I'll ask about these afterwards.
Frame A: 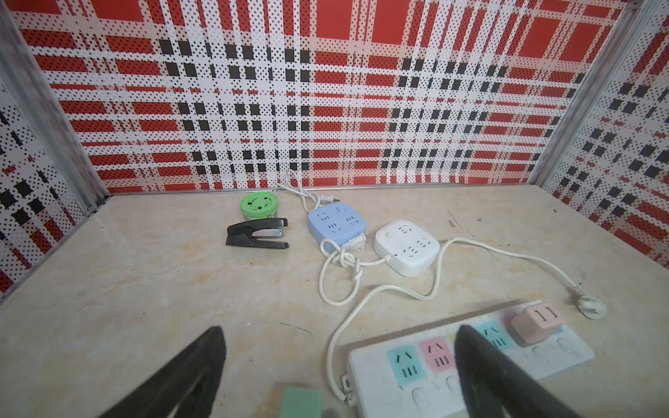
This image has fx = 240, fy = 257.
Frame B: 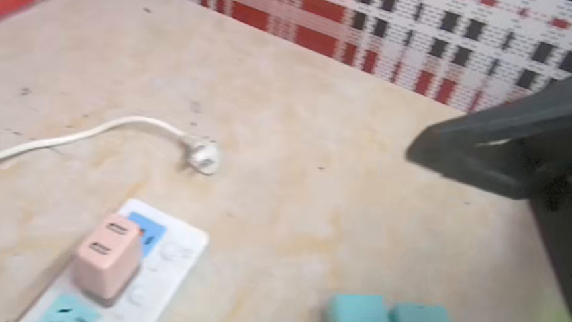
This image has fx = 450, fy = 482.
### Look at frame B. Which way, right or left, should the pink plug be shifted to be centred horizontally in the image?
right

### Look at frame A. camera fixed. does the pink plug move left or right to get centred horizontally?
left

